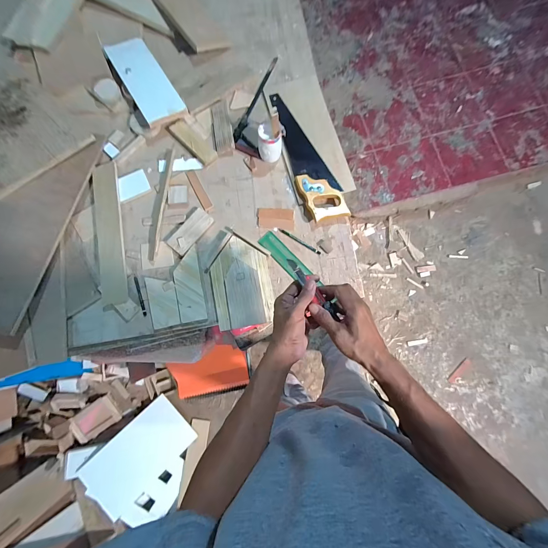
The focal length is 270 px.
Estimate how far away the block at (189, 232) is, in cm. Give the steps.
Edge pixels: (207, 212), (173, 250)
True size ≈ 13.2 cm
Apparent size = √((207 − 173)² + (250 − 212)²) = 51 px
Distance from the camera = focal length × true size / apparent size = 270 × 13.2 / 51 = 69.9 cm
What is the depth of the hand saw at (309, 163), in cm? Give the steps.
Edge pixels: (272, 94), (332, 223)
True size ≈ 38.6 cm
Apparent size = √((332 − 272)² + (223 − 94)²) = 142 px
Distance from the camera = focal length × true size / apparent size = 270 × 38.6 / 142 = 73.4 cm
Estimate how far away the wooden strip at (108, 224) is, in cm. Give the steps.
Edge pixels: (103, 164), (115, 304)
True size ≈ 36.5 cm
Apparent size = √((115 − 103)² + (304 − 164)²) = 141 px
Distance from the camera = focal length × true size / apparent size = 270 × 36.5 / 141 = 69.9 cm
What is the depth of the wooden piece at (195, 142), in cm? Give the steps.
Edge pixels: (173, 122), (213, 161)
True size ≈ 15.4 cm
Apparent size = √((213 − 173)² + (161 − 122)²) = 56 px
Distance from the camera = focal length × true size / apparent size = 270 × 15.4 / 56 = 74.2 cm
